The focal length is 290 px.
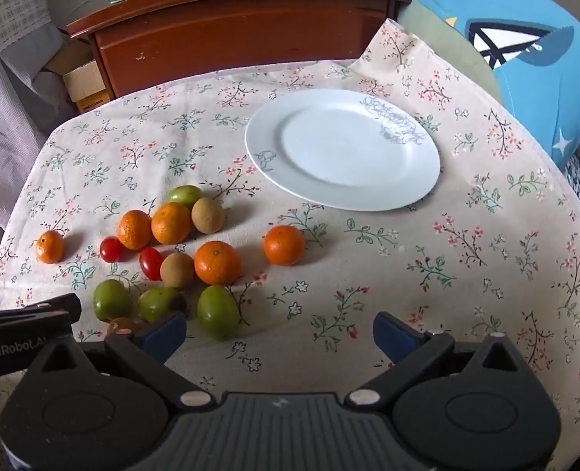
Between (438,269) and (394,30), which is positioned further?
(394,30)

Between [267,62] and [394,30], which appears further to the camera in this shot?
[267,62]

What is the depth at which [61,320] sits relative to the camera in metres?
0.075

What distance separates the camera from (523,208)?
0.717ft

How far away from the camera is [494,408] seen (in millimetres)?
43

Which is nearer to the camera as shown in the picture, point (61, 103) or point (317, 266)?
point (317, 266)

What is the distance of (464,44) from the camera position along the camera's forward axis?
23.4cm

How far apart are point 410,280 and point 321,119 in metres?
0.210

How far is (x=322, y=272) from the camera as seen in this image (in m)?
0.212

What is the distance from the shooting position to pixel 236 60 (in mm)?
371

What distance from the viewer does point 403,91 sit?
35.8 cm

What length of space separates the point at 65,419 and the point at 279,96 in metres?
0.383

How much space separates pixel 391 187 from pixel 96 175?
32.5 centimetres

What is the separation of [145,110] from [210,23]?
156 mm

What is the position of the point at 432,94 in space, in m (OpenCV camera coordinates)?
(0.184, -0.183, 0.306)

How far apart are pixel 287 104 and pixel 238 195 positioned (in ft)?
0.491

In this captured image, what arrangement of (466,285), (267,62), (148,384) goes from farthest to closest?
1. (267,62)
2. (466,285)
3. (148,384)

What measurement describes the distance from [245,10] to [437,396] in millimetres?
438

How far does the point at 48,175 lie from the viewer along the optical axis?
0.939 feet

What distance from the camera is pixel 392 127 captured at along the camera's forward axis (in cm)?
31.0

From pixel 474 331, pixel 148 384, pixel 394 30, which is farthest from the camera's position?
pixel 394 30

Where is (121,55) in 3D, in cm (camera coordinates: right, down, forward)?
(-24.3, -26.8, 30.7)

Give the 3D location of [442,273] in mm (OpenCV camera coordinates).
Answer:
(124, 29, 210)
